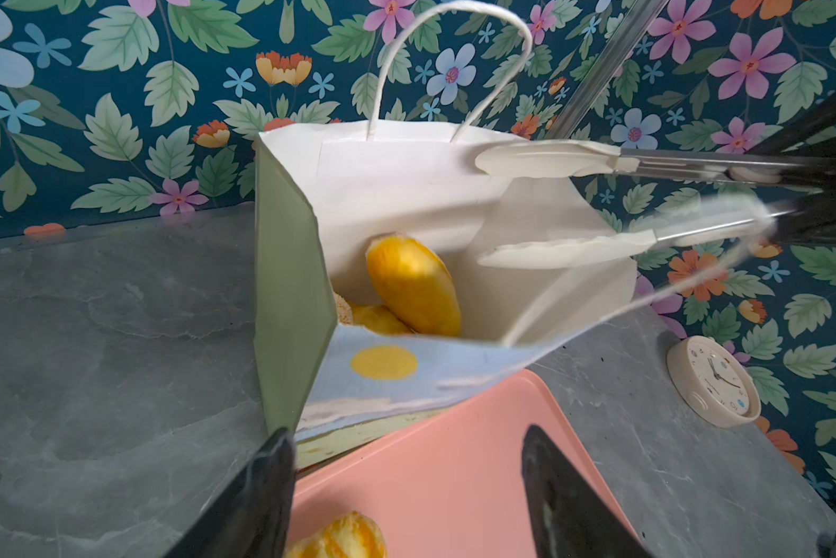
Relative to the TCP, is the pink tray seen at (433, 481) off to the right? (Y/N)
Y
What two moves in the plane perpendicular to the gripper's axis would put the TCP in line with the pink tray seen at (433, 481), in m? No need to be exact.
Move the gripper 0.03m right and 0.27m down.
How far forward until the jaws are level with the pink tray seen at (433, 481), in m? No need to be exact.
Estimated 0.16m.
